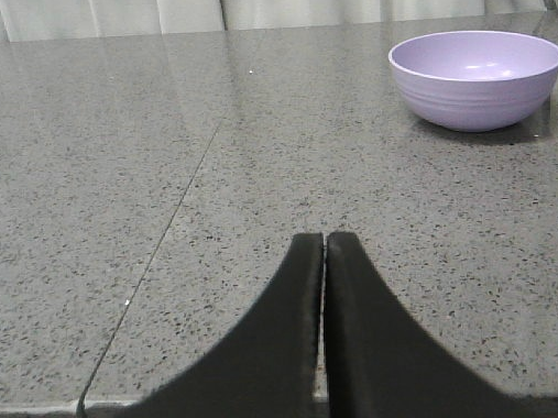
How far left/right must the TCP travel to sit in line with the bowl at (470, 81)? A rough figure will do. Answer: Probably 10 cm to the right.
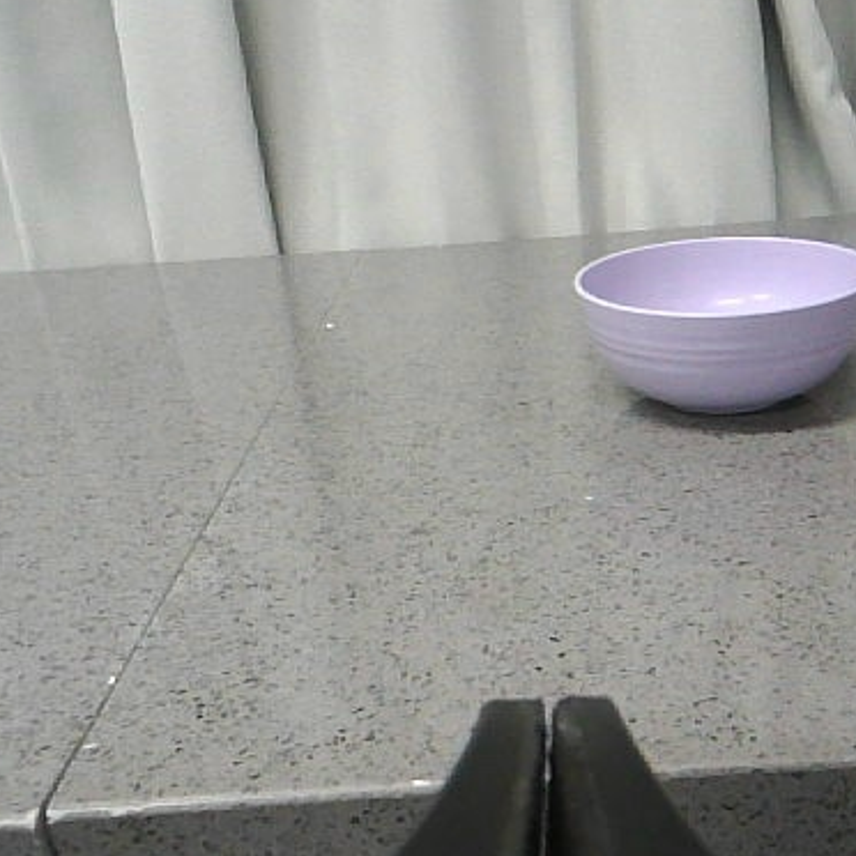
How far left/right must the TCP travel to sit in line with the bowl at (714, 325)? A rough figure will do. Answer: Probably 7 cm to the right.
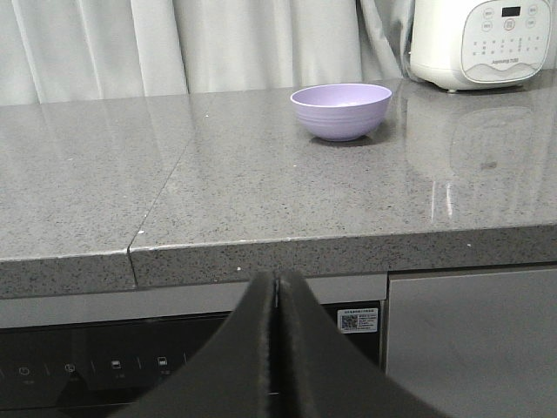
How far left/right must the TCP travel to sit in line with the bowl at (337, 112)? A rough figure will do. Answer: Probably 8 cm to the right.
